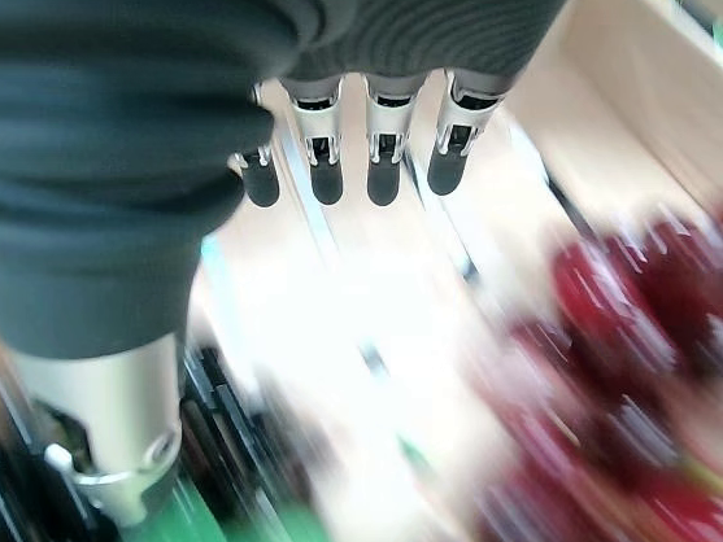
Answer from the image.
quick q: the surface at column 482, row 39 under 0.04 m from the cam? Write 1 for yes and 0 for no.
0
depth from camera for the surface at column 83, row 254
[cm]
5.8 cm
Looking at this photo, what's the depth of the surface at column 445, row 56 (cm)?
8.6 cm
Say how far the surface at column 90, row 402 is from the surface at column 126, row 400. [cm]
0.7 cm
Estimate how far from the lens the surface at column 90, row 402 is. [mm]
79 mm
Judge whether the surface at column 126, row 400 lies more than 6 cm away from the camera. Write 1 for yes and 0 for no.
1
